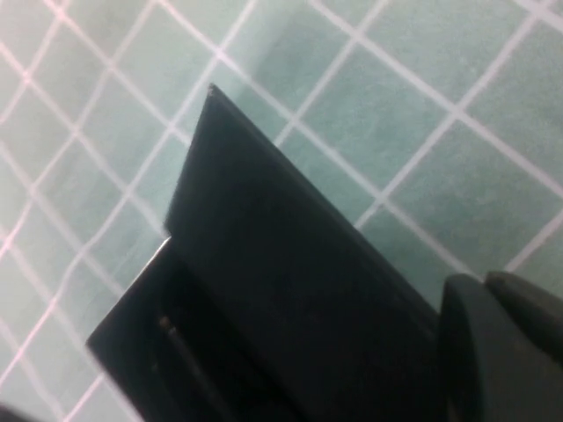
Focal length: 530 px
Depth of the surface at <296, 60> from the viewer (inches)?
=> 8.5
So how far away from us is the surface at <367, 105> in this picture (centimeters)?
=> 20.1
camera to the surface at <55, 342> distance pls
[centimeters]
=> 27.7
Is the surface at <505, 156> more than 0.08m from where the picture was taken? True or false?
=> True
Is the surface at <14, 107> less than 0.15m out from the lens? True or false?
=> False
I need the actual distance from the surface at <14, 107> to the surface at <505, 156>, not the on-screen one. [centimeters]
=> 25.3
